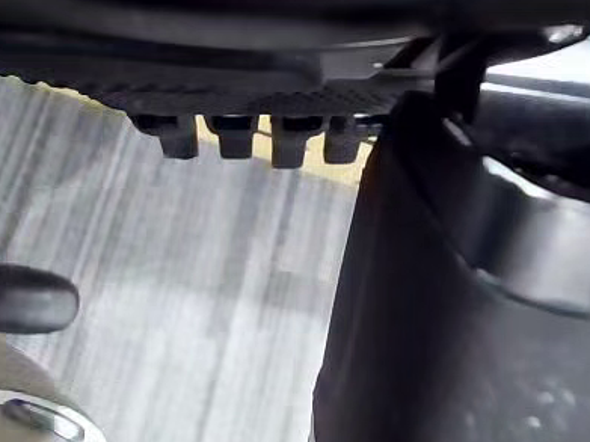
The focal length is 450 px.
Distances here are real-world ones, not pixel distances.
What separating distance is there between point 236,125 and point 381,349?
0.251ft

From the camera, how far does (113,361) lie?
57.1 centimetres

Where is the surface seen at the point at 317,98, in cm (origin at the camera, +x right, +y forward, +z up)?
(0.4, 7.6, 2.1)

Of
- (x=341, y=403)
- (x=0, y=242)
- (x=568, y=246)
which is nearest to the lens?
(x=568, y=246)

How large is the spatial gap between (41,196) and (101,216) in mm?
73

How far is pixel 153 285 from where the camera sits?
1.936 feet

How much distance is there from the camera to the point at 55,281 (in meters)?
0.537

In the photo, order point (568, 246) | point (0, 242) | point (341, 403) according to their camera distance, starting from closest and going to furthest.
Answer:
point (568, 246) → point (341, 403) → point (0, 242)

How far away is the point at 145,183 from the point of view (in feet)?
1.902

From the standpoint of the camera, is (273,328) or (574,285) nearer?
(574,285)

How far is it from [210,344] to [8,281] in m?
0.266

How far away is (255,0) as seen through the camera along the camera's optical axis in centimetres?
4.6

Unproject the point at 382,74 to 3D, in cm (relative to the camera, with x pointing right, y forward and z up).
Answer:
(1.3, 6.4, 2.1)

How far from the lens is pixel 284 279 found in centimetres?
67.6

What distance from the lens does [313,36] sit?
51 mm

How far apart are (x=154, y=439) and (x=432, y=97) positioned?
64.9 cm

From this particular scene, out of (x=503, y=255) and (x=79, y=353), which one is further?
(x=79, y=353)

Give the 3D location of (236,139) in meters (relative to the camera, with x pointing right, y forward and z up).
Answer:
(-0.017, 0.125, 0.023)

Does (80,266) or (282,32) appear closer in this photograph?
(282,32)

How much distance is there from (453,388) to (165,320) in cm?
59.2

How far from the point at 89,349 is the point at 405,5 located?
0.604m

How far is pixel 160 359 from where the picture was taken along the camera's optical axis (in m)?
0.598

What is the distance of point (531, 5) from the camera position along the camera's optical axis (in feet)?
0.158
